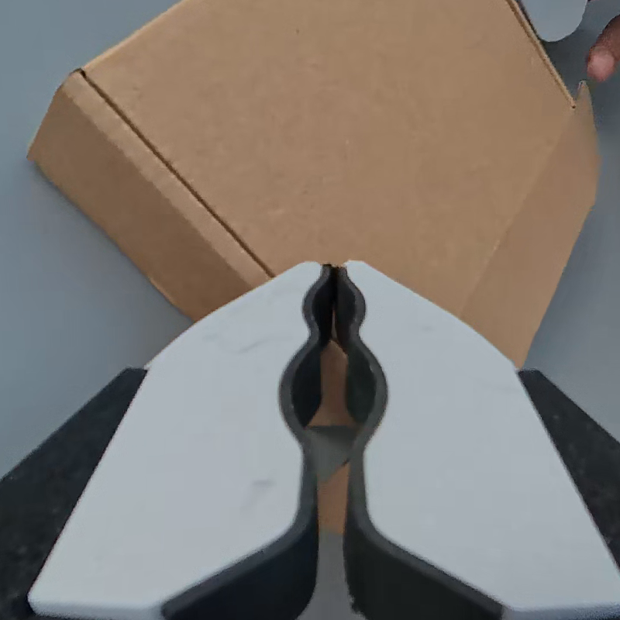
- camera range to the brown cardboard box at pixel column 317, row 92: 15.6 centimetres
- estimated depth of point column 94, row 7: 17.6 centimetres
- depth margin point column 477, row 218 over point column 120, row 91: 5.8 centimetres
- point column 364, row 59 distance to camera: 16.8 centimetres
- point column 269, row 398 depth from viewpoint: 8.9 centimetres
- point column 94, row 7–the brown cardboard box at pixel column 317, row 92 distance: 7.1 centimetres
